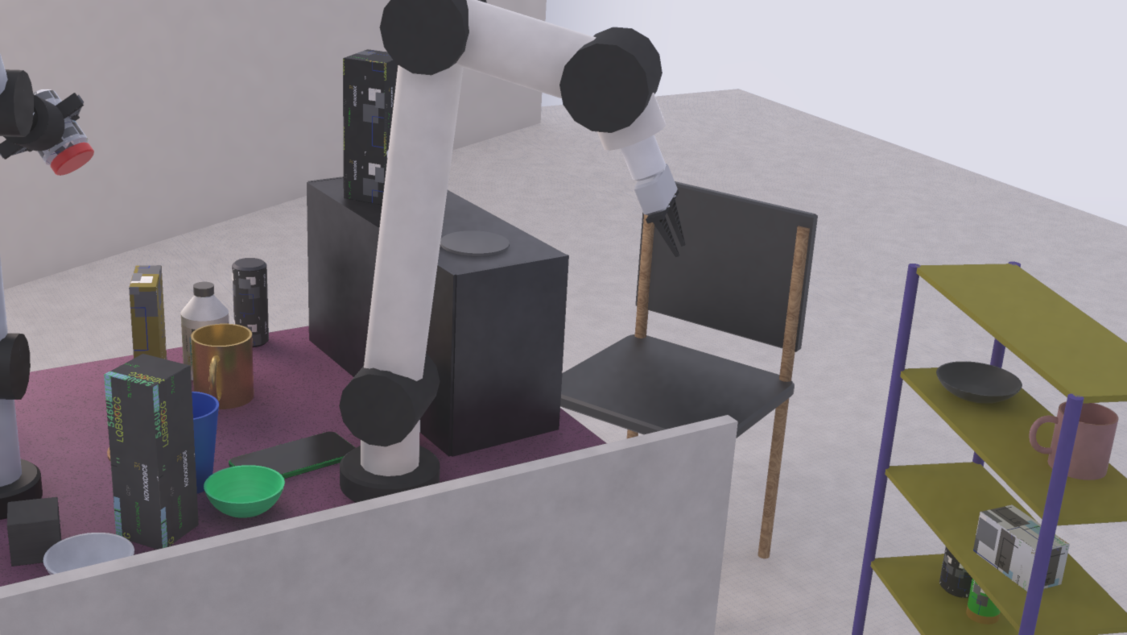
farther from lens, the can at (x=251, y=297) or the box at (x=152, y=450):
The can.
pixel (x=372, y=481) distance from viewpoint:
1.77 m.
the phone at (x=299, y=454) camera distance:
1.88 m.
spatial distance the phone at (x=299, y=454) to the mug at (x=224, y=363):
0.20 m.
